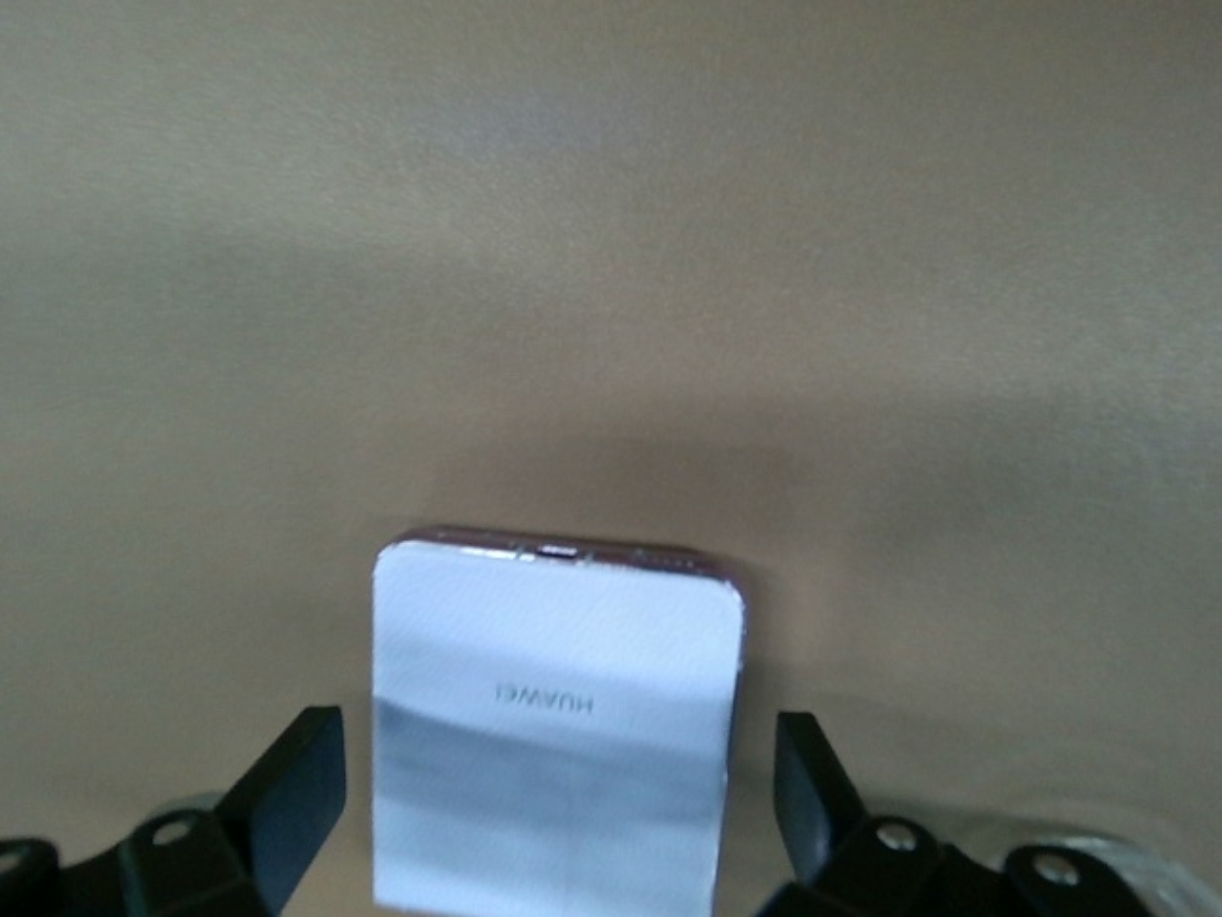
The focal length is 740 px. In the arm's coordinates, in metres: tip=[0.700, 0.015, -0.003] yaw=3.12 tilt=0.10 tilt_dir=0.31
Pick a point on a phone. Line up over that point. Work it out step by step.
Phone: at (554, 747)
Spot straight below the gripper: (567, 730)
Offset right in the picture ≈ 0.000 m
Offset up in the picture ≈ 0.005 m, after correcting for the viewing angle (in raw pixels, the point is below the landing spot)
Picture right, in the arm's axes = (cos(yaw), sin(yaw)) = (cos(3.12), sin(3.12)) = (-1.000, 0.022)
Picture up, in the arm's axes = (-sin(yaw), cos(yaw)) = (-0.022, -1.000)
Move = offset right × picture right + offset up × picture up = 0.000 × (-1.000, 0.022) + 0.005 × (-0.022, -1.000) = (0.000, -0.005) m
Target = tip + move = (0.700, 0.015) + (0.000, -0.005) = (0.700, 0.010) m
Length of the move = √(0.000² + (-0.005)²) = 0.005 m
Lined up already (within 0.02 m)? 0.005 < 0.02, so yes
